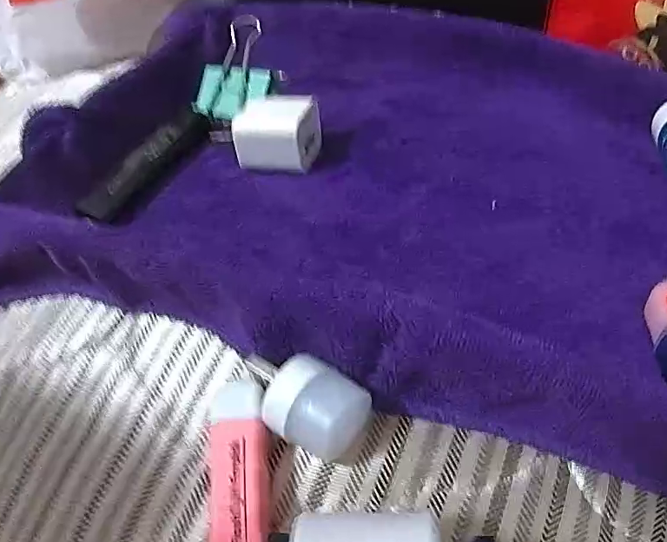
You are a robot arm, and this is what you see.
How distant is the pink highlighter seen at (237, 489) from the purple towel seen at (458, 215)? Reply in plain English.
The vector from the purple towel seen at (458, 215) to the pink highlighter seen at (237, 489) has a length of 0.128 meters.

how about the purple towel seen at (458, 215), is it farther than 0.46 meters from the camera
Nope

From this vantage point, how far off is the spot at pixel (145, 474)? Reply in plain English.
Relative to the camera, the spot at pixel (145, 474) sits at a depth of 0.142 meters.

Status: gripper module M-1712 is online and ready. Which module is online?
Gripper module M-1712 is online.

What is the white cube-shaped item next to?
It is next to a teal binder clip.

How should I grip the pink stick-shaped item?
Grip it gently across its narrow sides, near the middle of its body.

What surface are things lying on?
They are lying on a purple cloth spread over a striped fabric.

